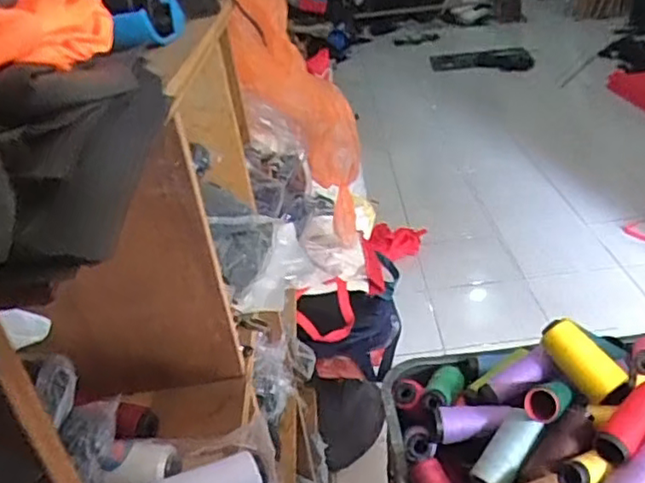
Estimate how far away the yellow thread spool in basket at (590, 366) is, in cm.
81.7
